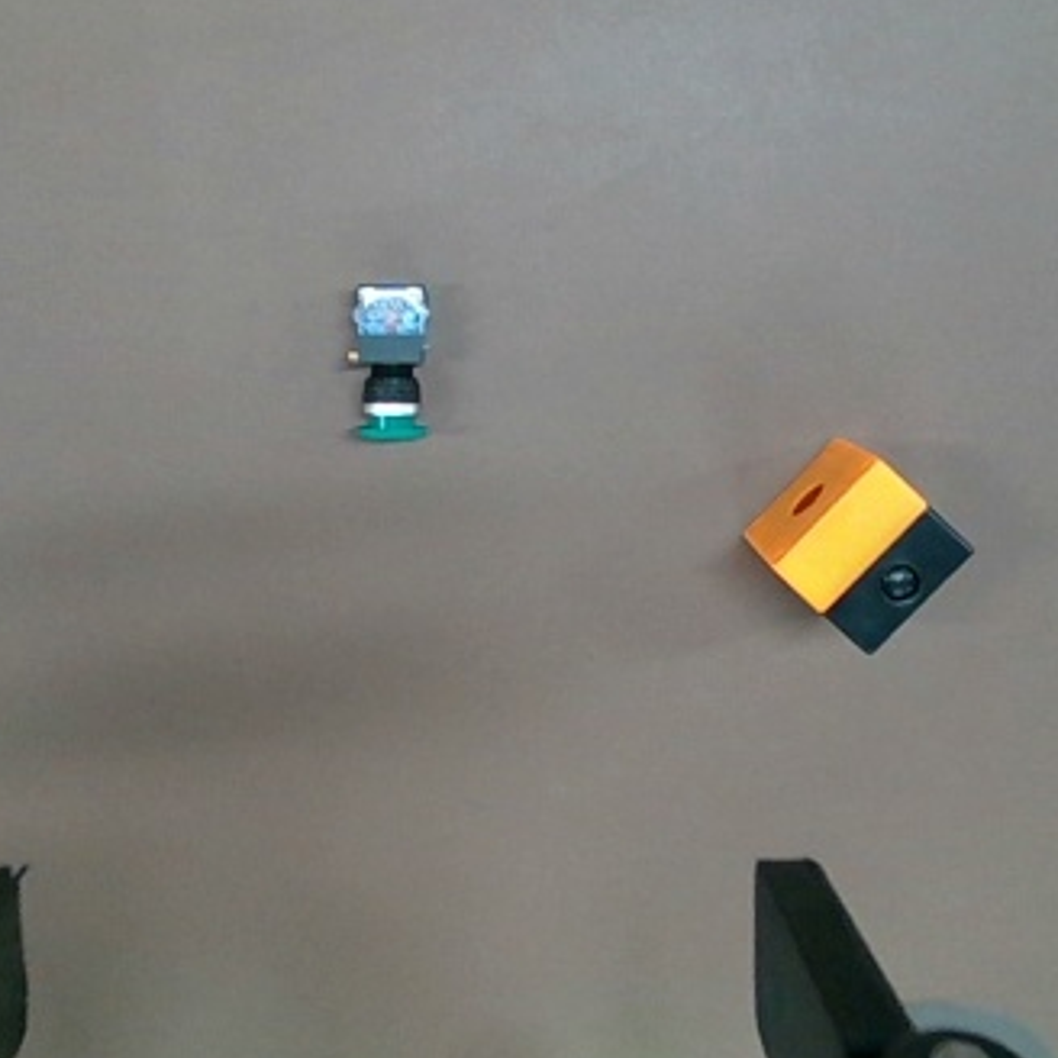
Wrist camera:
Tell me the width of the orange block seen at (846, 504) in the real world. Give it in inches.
approx. 2.8 in
